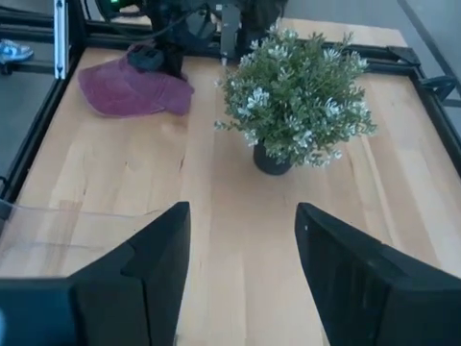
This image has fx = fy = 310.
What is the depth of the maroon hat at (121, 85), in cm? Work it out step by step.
True size ≈ 18.7 cm
Opposite edges: (81, 87), (188, 84)
Size in pixels = √((188 − 81)² + (87 − 84)²) = 107 px
Distance from the camera = focal length × true size / size in pixels = 310 × 18.7 / 107 = 54.2 cm
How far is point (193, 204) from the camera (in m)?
0.47
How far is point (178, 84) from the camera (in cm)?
54.5
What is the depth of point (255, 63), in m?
0.39
